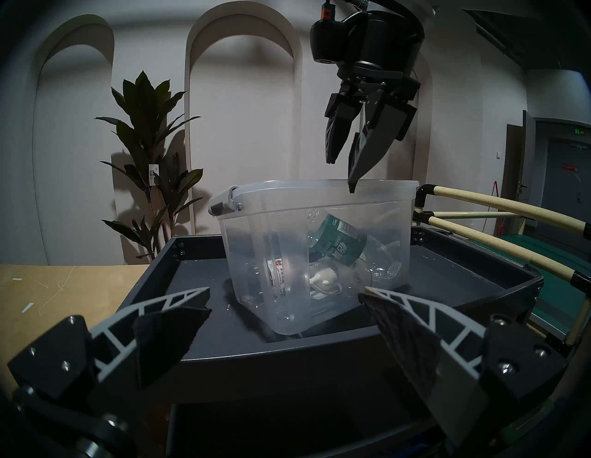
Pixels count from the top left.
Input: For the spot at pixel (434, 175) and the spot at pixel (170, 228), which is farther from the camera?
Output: the spot at pixel (434, 175)
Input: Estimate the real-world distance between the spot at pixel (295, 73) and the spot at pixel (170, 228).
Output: 1.53m
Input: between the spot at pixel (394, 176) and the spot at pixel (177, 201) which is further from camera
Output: the spot at pixel (394, 176)
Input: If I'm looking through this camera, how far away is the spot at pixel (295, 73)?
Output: 1.69m
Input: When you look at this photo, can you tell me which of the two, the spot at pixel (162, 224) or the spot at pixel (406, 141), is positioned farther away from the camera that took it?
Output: the spot at pixel (406, 141)
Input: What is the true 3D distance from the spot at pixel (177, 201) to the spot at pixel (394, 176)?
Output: 2.06m
